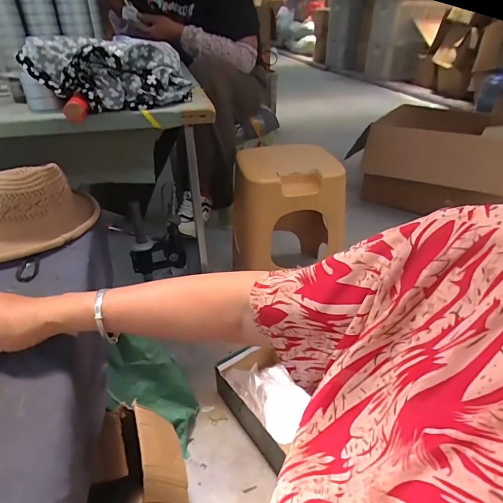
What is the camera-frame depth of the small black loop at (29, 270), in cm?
54.9
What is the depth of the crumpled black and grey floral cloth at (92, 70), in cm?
60.5
